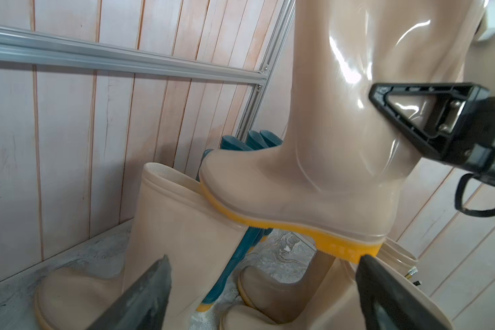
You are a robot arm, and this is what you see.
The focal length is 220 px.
<question>teleop check: sideways distance from claw to the metal rail near x=9, y=40? Measure in cm.</question>
<answer>27.7 centimeters to the left</answer>
<question>vertical offset, wrist-cam image, gripper line to the metal rail near x=9, y=40
Measure in cm.</question>
<answer>6.8 centimeters up</answer>
<question>My fingers vs the beige boot near x=62, y=306: how far apart, left to right? Measure in cm.</question>
<answer>29.5 centimeters to the left</answer>
<question>How far does the hand need to go straight ahead to be even with the metal rail near x=9, y=40? Measure in cm.</question>
<answer>19.9 centimeters</answer>
